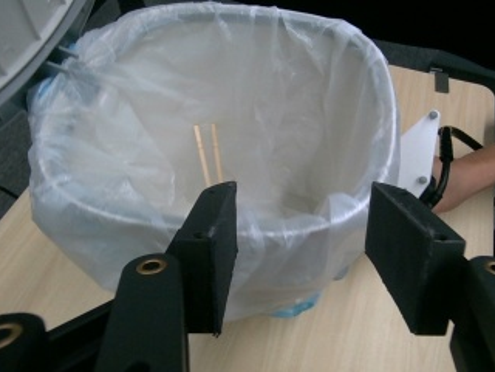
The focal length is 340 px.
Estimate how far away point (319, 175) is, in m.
0.360
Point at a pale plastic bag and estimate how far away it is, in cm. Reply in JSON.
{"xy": [178, 140], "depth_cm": 34.0}
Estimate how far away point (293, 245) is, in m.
0.161
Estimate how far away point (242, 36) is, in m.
0.263
